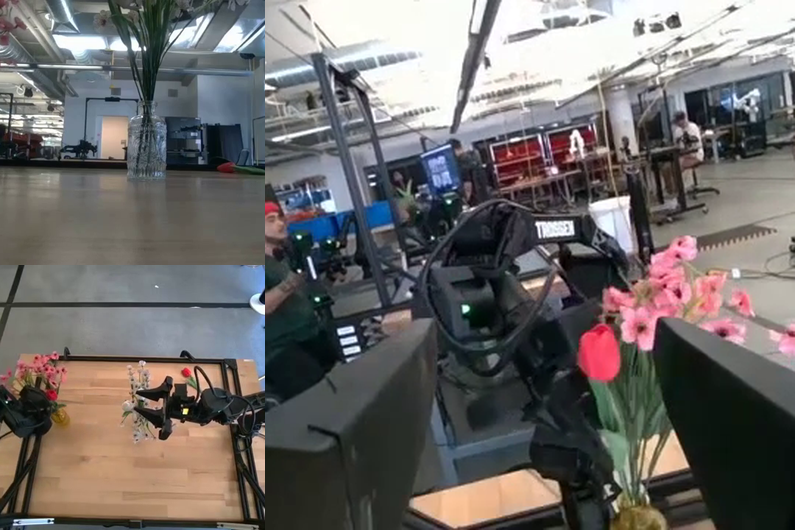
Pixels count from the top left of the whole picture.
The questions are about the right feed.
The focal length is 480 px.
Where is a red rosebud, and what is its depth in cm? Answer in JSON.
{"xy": [599, 354], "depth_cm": 43.0}
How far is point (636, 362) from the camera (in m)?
0.45
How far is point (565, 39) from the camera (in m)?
4.75
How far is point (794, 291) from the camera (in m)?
3.16
